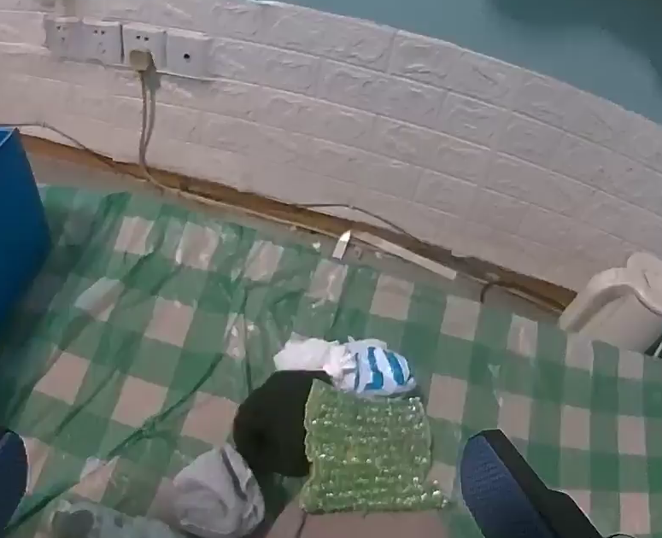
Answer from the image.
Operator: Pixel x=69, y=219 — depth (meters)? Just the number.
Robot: 0.400
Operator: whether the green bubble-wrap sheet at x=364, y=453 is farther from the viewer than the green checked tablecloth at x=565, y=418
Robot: no
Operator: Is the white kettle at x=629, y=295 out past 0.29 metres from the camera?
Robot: yes
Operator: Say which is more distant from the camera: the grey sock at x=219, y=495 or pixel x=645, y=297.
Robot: pixel x=645, y=297
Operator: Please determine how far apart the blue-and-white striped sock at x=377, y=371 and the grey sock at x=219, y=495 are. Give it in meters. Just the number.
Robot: 0.129
